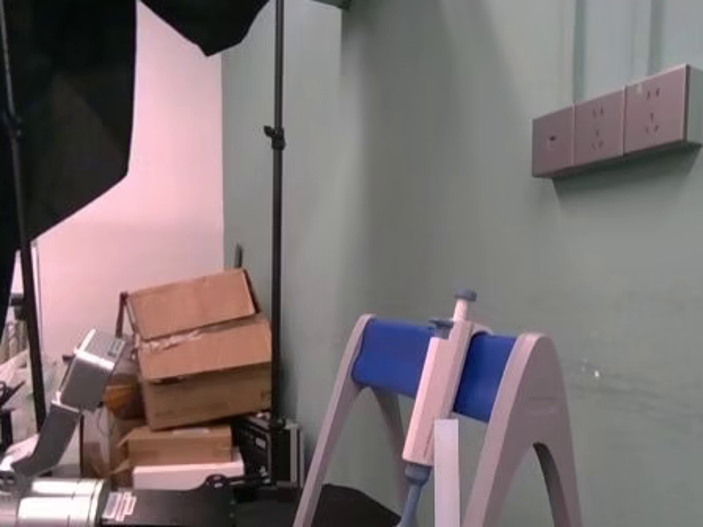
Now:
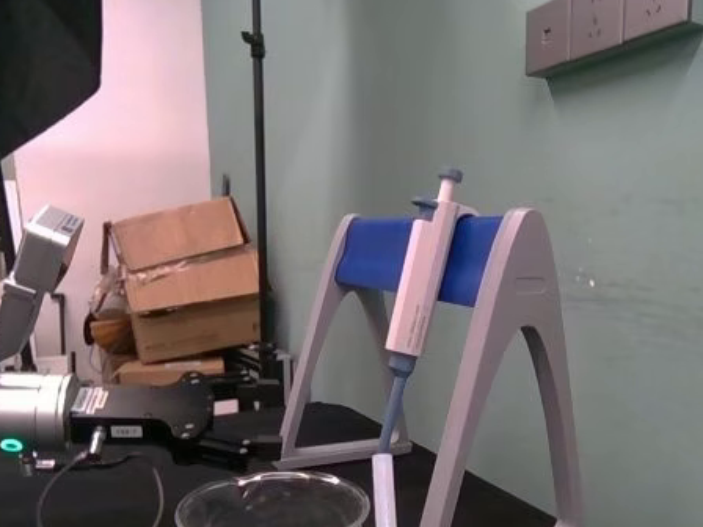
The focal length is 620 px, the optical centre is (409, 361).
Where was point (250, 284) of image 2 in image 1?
[260, 354]
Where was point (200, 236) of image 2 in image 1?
[213, 306]
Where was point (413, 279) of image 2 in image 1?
[429, 395]
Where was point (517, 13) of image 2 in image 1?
[523, 119]
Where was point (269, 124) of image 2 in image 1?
[283, 201]
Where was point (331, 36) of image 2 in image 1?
[346, 126]
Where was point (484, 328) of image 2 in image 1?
[498, 444]
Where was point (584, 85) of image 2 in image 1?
[587, 188]
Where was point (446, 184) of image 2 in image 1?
[461, 303]
